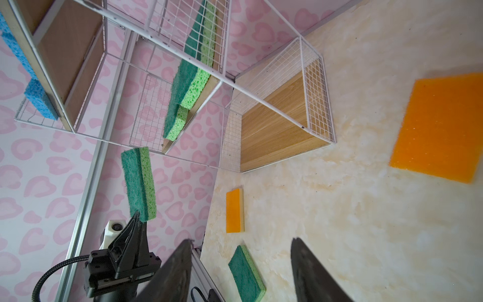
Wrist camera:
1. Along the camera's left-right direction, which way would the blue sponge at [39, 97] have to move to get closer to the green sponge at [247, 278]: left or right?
Right
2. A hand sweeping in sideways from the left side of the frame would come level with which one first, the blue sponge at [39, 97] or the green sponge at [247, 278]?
The blue sponge
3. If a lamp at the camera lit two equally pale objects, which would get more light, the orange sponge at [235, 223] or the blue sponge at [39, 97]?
The blue sponge
